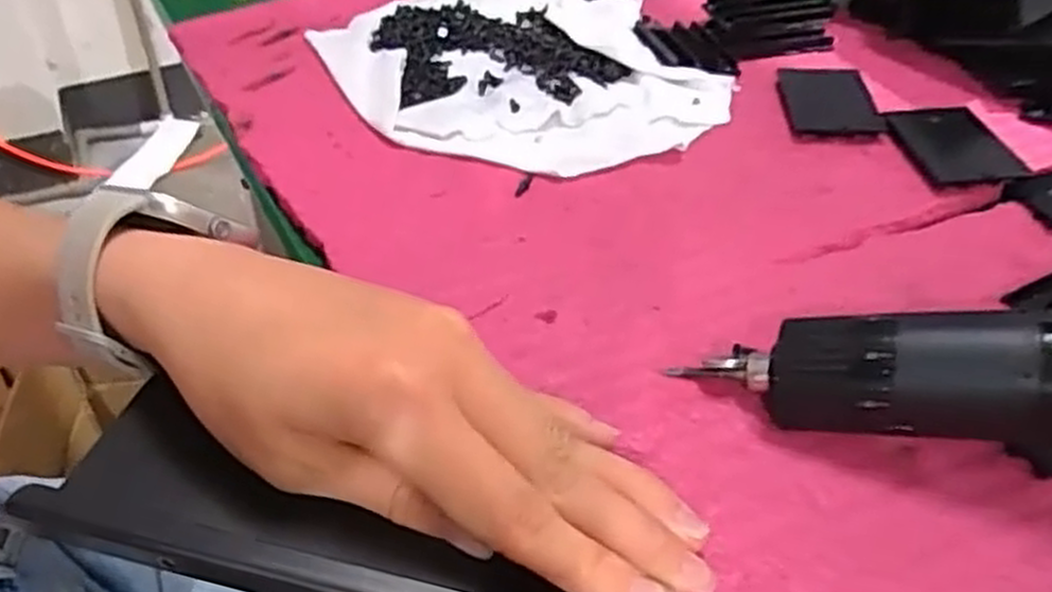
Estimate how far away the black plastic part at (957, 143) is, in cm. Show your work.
Opposite edges: (883, 114), (1030, 171)
Physical size ≈ 6.4 cm
Apparent size = √((1030 − 883)² + (171 − 114)²) = 158 px
Focal length ≈ 850 px
Depth = focal length × physical size / apparent size = 850 × 6.4 / 158 = 34.4 cm
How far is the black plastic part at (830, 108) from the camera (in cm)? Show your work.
Opposite edges: (779, 102), (875, 103)
Physical size ≈ 4.2 cm
Apparent size = √((875 − 779)² + (103 − 102)²) = 96 px
Depth = focal length × physical size / apparent size = 850 × 4.2 / 96 = 37.2 cm
